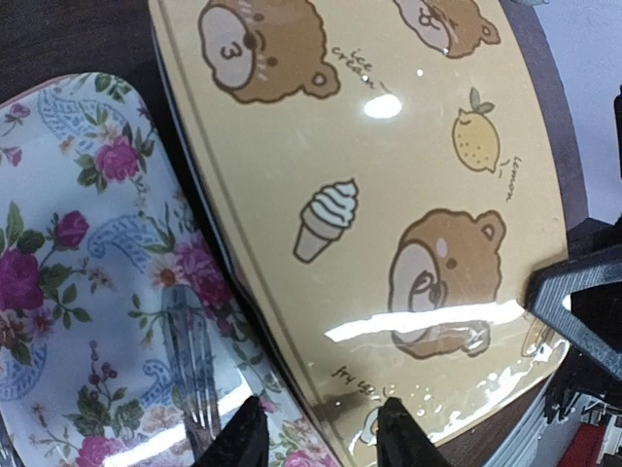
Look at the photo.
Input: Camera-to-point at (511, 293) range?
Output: about 11 cm
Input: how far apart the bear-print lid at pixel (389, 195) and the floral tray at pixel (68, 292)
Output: about 11 cm
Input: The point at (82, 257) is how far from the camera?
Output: about 10 cm
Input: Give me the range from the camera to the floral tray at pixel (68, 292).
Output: about 9 cm
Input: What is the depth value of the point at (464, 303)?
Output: about 10 cm
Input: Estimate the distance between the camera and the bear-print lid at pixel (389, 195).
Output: about 9 cm
